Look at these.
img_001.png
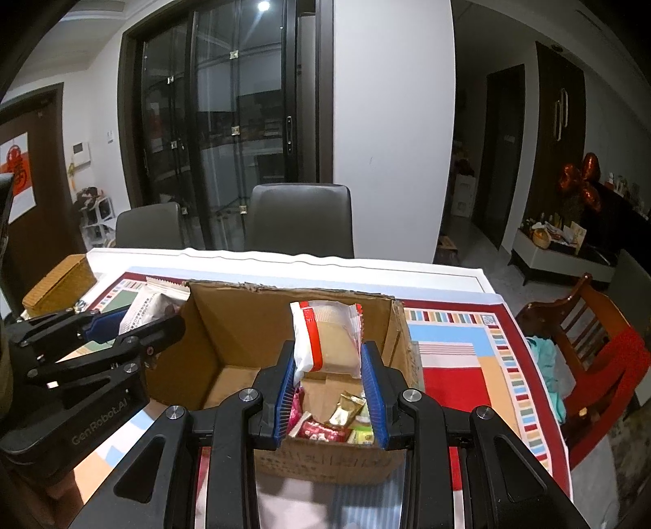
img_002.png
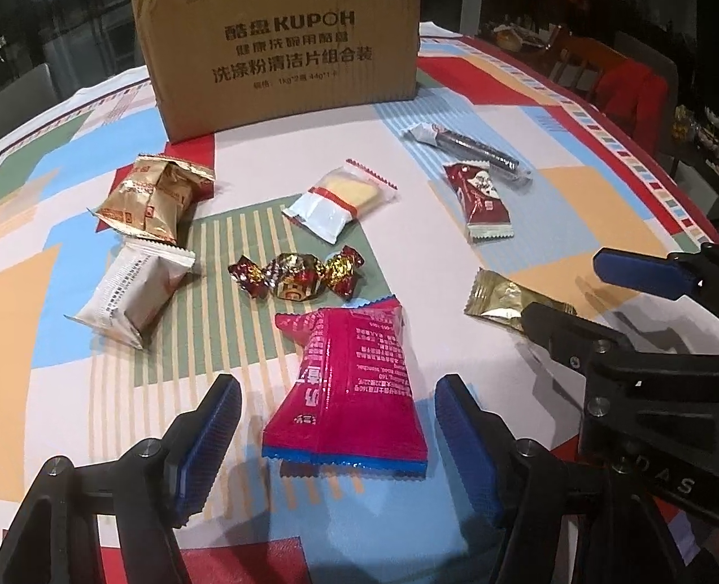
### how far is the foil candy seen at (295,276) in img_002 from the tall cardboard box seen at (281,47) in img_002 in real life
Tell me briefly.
~19.8 centimetres

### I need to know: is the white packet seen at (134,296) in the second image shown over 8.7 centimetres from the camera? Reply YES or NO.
YES

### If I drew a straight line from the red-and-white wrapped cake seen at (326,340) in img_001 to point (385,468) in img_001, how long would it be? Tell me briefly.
Around 12.0 centimetres.

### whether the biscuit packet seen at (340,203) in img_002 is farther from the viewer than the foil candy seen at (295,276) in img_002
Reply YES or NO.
YES

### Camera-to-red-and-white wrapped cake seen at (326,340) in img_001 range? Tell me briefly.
It's 11.1 centimetres away.

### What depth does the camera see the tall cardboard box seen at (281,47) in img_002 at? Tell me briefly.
It's 22.0 centimetres away.

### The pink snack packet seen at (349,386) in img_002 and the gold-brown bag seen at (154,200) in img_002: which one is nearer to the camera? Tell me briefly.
The pink snack packet, it seems.

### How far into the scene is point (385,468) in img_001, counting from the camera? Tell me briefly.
Roughly 14.0 centimetres from the viewpoint.

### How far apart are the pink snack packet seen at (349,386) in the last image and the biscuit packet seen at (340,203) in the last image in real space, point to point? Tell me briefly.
Roughly 11.4 centimetres.

